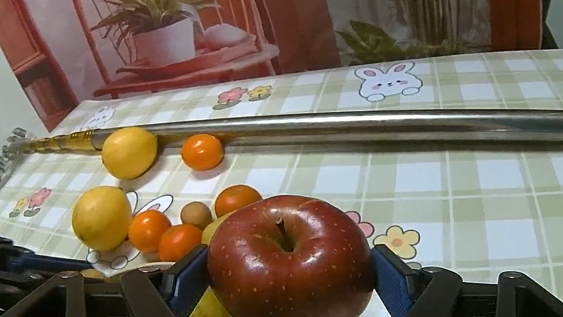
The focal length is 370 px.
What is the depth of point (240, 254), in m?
0.118
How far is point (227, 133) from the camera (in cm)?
36.1
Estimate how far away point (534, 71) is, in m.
0.343
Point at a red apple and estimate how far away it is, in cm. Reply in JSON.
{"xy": [291, 265], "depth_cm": 11.5}
